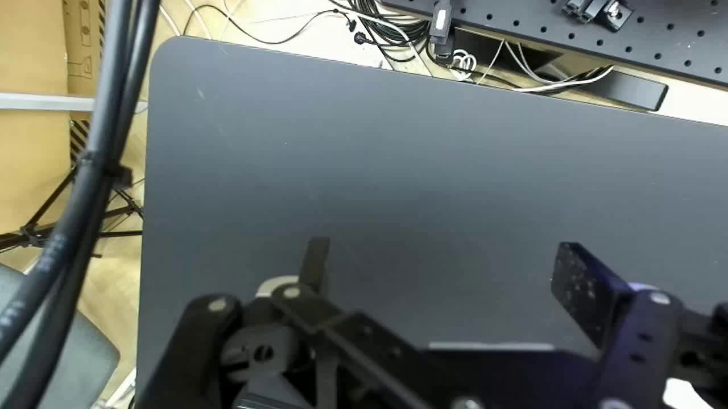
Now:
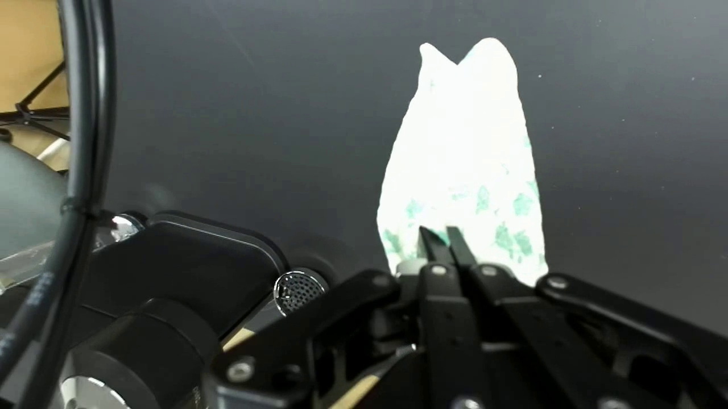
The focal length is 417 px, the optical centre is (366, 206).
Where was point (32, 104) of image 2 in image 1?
[38, 225]
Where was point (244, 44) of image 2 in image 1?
[357, 250]
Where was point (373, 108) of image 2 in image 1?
[492, 318]
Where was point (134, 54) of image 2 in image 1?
[231, 249]
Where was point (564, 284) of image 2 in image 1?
on the gripper
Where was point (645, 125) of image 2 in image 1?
out of view
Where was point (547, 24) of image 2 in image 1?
[670, 262]
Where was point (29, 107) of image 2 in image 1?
[36, 228]
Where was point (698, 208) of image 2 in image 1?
out of view
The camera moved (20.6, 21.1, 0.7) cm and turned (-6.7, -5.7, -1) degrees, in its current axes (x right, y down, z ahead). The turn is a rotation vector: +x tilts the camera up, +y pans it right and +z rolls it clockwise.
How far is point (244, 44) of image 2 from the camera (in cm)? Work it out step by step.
Same point in image 1: (357, 250)
Lens distortion: small
Corrected for the turn = (357, 250) rotated by (6.7, 5.7, 1) degrees = (398, 201)
Shift in y = 201 - 44 = 157 px
Pixels from centre = 201 - 206 = -5 px
Depth = (focal length * move down - pixels from centre * move ahead) / shift = (417 * 21.1 - (-5) * 0.7) / 157 = (8798.7 - (-3.5)) / 157 = 8802.2 / 157 = 56.1 cm
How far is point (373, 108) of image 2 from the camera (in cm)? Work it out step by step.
Same point in image 1: (492, 318)
Lens distortion: small
Corrected for the turn = (492, 318) rotated by (6.7, 5.7, 1) degrees = (533, 273)
Shift in y = 273 - 108 = 165 px
Pixels from centre = 273 - 206 = 67 px
Depth = (focal length * move down - pixels from centre * move ahead) / shift = (417 * 21.1 - 67 * 0.7) / 165 = (8798.7 - 46.9) / 165 = 8751.8 / 165 = 53.0 cm
